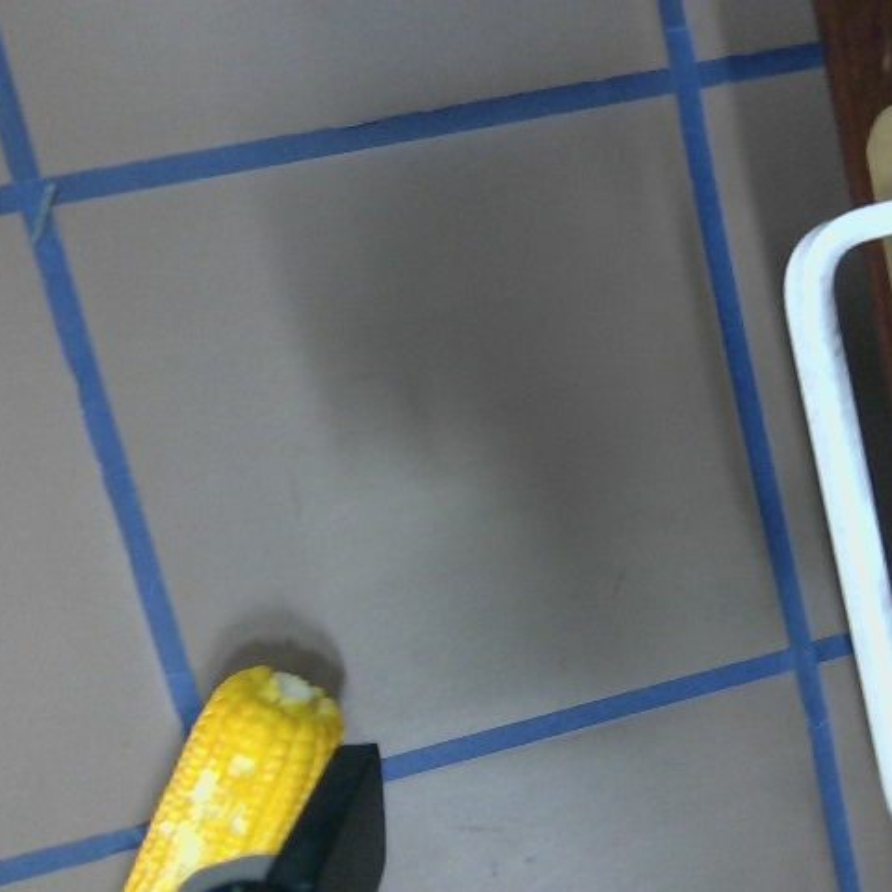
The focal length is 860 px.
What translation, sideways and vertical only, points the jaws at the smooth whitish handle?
right 6 centimetres, then up 7 centimetres
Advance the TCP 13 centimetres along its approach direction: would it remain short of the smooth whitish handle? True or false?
false
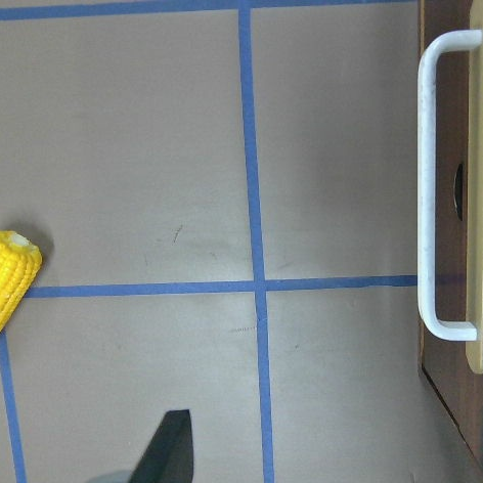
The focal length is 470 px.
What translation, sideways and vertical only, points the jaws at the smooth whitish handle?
right 7 centimetres, then up 15 centimetres
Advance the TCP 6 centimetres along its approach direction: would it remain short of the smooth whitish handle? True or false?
true
